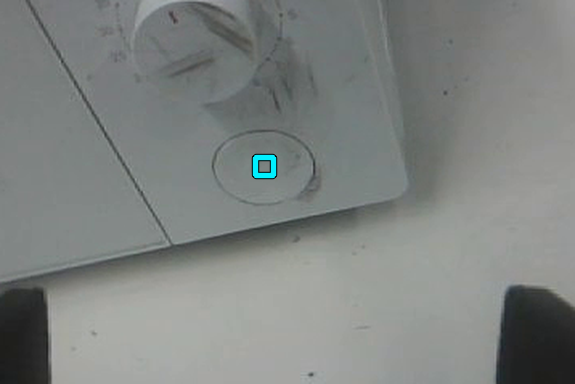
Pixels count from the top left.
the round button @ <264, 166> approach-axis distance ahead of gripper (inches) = 6.1
